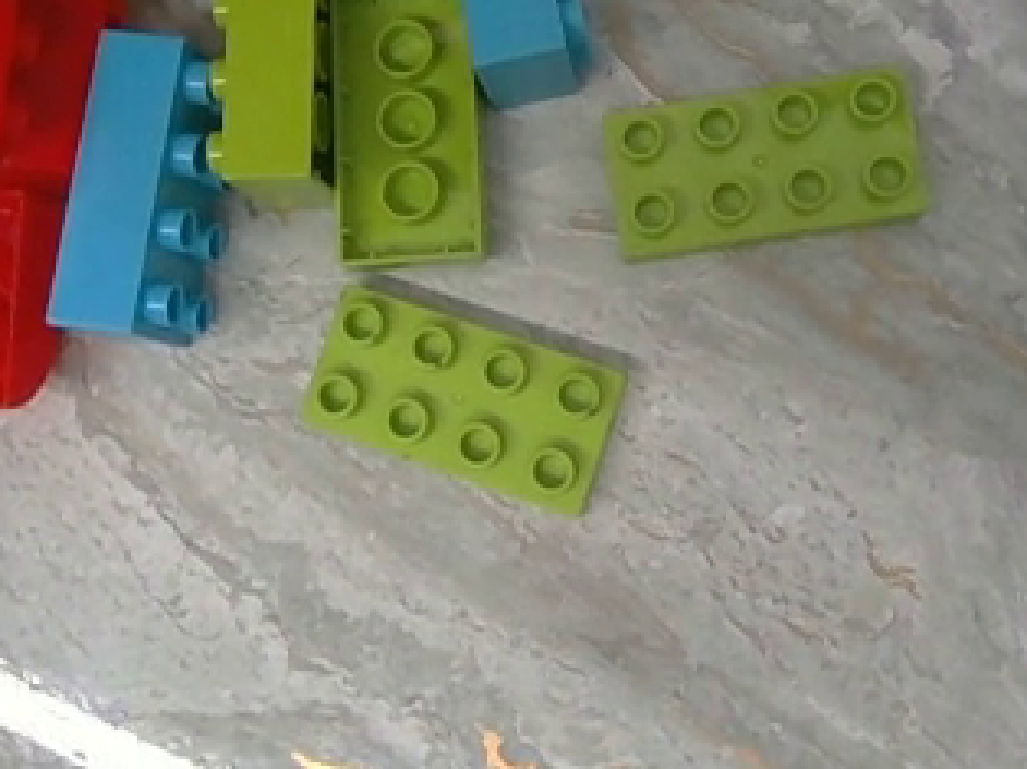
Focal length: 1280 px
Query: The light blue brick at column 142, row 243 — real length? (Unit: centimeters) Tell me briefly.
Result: I make the light blue brick at column 142, row 243 about 6.2 centimetres.
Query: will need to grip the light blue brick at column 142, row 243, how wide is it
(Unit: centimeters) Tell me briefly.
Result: About 3.3 centimetres across.
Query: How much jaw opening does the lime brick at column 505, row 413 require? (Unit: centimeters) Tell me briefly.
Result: I'd put it at 3.1 centimetres.
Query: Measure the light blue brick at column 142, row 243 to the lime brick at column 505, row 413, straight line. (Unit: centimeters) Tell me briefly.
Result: Best guess: 8.2 centimetres.
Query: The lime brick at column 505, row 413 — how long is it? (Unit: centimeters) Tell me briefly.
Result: Somewhere around 6.3 centimetres.
